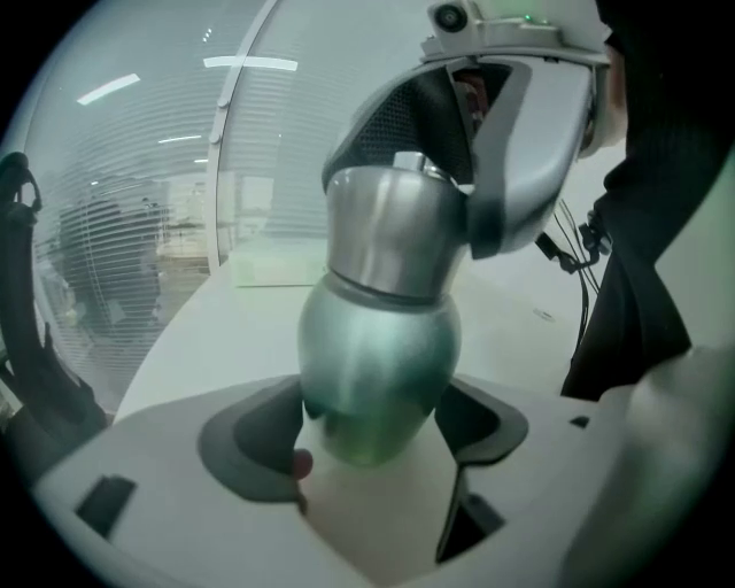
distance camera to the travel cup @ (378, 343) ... 2.2 in
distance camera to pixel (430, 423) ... 4.5 in
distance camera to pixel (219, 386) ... 4.2 in
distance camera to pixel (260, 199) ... 15.7 in
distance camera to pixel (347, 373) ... 2.4 in
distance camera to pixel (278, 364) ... 5.6 in
